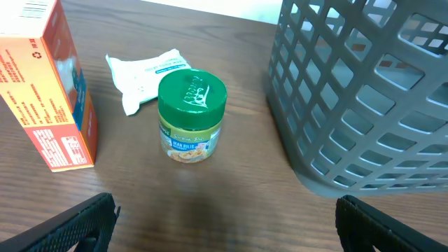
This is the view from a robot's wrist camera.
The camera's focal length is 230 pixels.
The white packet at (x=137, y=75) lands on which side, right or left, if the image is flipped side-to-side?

right

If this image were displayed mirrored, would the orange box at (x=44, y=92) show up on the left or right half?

right

